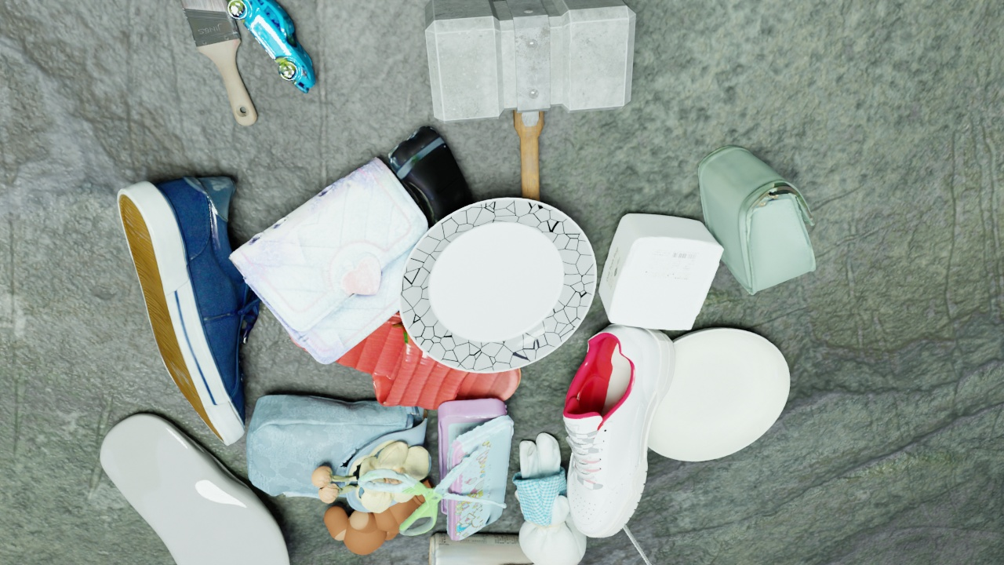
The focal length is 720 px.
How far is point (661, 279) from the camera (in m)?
0.690
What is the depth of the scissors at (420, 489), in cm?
74.0
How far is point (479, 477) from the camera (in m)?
0.766
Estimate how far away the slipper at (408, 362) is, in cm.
73.7
